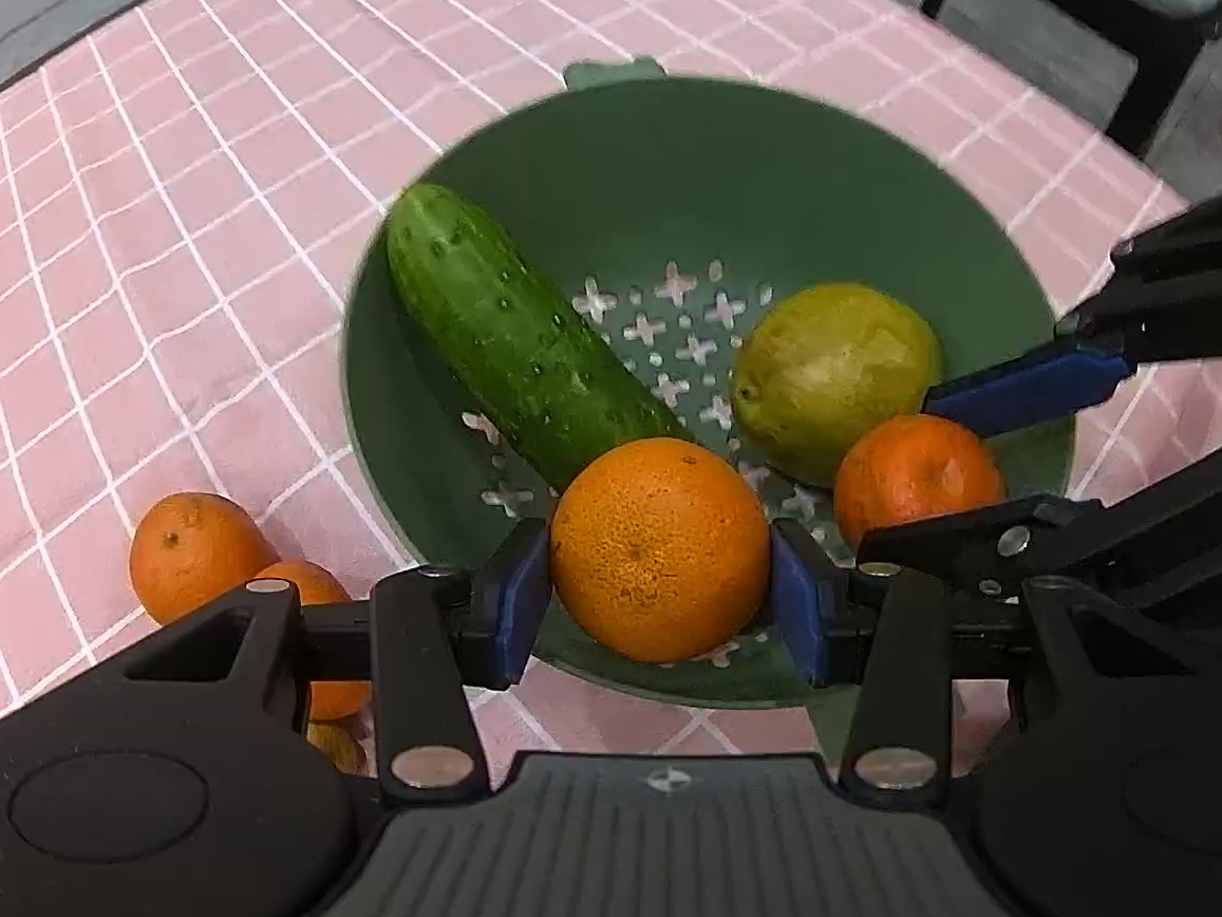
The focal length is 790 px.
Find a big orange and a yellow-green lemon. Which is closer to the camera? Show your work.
Big orange: pixel (661, 549), depth ≈ 13.8 cm
Yellow-green lemon: pixel (833, 375), depth ≈ 21.3 cm
Depths: 13.8 < 21.3
Answer: big orange
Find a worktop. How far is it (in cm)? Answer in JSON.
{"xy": [136, 195], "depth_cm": 30.0}
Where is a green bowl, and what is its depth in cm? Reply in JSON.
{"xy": [897, 153], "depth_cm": 23.8}
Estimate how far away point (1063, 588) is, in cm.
9.5
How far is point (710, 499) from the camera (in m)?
0.143
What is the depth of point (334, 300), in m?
0.277
